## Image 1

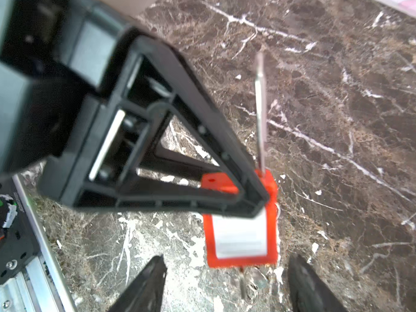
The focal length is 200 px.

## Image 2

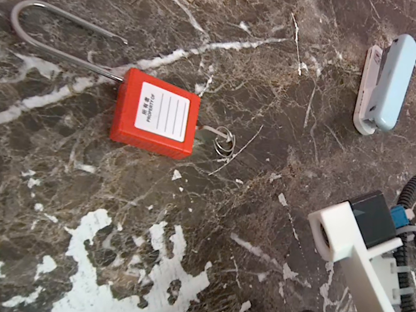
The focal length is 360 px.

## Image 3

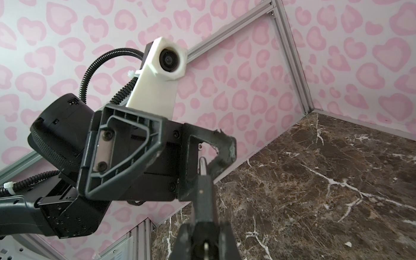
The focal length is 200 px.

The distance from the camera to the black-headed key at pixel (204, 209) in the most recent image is 8.7 centimeters.
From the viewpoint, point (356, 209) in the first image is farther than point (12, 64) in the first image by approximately 21.2 centimeters.
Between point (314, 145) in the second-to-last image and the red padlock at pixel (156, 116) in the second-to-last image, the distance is 16.2 centimeters.
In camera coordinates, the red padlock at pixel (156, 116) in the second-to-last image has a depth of 23.3 centimeters.
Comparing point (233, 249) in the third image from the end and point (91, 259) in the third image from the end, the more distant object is point (91, 259) in the third image from the end.
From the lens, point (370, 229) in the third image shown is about 38.8 centimeters away.
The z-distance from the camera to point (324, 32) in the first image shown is 36.0 centimeters.
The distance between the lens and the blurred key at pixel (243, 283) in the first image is 26.7 centimeters.
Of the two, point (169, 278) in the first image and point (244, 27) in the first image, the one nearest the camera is point (169, 278) in the first image.
